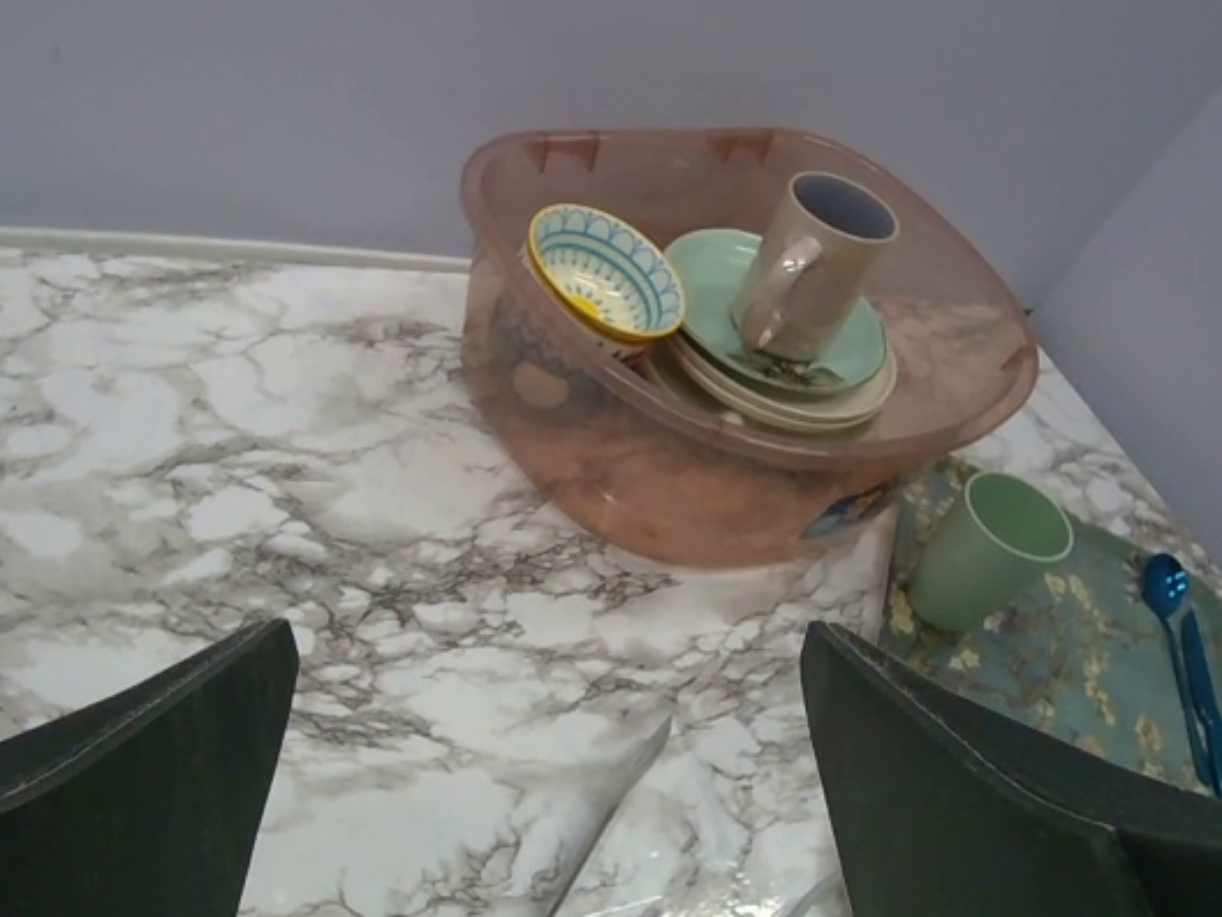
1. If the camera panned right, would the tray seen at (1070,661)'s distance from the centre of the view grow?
No.
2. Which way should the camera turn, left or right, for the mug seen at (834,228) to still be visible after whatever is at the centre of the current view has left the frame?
Right.
